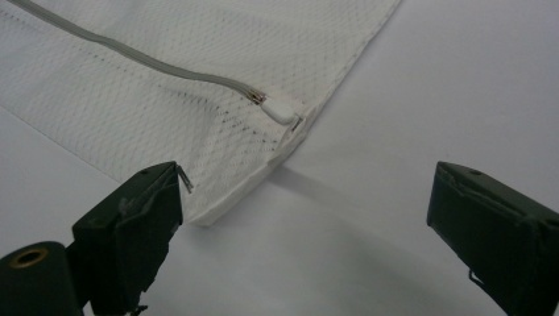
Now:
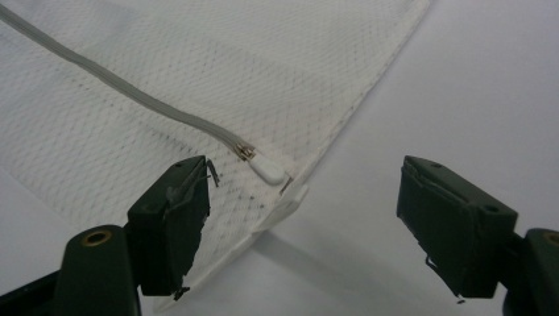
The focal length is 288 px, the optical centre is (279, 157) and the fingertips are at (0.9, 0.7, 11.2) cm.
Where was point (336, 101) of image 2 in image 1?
[339, 50]
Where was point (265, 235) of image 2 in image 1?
[279, 168]
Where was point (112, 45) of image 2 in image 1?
[128, 23]
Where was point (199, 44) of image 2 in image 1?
[208, 14]
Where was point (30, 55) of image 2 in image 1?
[56, 40]
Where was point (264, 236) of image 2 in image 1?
[278, 169]
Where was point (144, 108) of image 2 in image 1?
[161, 74]
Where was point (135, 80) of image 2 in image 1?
[151, 51]
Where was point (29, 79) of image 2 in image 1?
[57, 59]
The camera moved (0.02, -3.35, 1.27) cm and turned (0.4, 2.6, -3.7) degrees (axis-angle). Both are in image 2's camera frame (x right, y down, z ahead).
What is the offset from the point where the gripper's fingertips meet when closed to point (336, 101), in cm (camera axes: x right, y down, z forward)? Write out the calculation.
Same point in image 1: (339, 50)
Lens distortion: small
With the camera's turn undone = (339, 50) rotated by (-0.4, -2.6, 3.7) degrees = (332, 57)
Parallax in y = 57 - 101 = -44 px
Pixels from centre = 57 - 157 = -100 px
Depth = (focal length * move down - pixels from centre * move ahead) / parallax = (288 * (-3.35) - (-100) * 1.27) / (-44) = (-964.8 - (-127)) / (-44) = -837.8 / (-44) = 19.0 cm
Right of the camera = (x - centre x) * depth / focal length = (336 - 279) * 19.0 / 288 = 3.8 cm
Down from the camera = (y - centre y) * depth / focal length = (101 - 157) * 19.0 / 288 = -3.7 cm
Offset = (right, down, depth) - fingertips = (3.8, -3.7, 19.0) - (0.9, 0.7, 11.2) = (2.9, -4.4, 7.8) cm
If I closed now, would that point be between the fingertips? no
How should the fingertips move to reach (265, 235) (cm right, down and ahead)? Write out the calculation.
Same point in image 1: (279, 168)
Lens distortion: small
With the camera's turn undone = (279, 168) rotated by (-0.4, -2.6, 3.7) degrees = (265, 170)
Parallax in y = 170 - 235 = -65 px
Pixels from centre = 170 - 157 = 13 px
Depth = (focal length * move down - pixels from centre * move ahead) / parallax = (288 * (-3.35) - 13 * 1.27) / (-65) = (-964.8 - 16.51) / (-65) = -981.31 / (-65) = 15.1 cm
Right of the camera = (x - centre x) * depth / focal length = (265 - 279) * 15.1 / 288 = -0.7 cm
Down from the camera = (y - centre y) * depth / focal length = (235 - 157) * 15.1 / 288 = 4.1 cm
Offset = (right, down, depth) - fingertips = (-0.7, 4.1, 15.1) - (0.9, 0.7, 11.2) = (-1.6, 3.4, 3.9) cm
If I closed now, would that point be between the fingertips? no
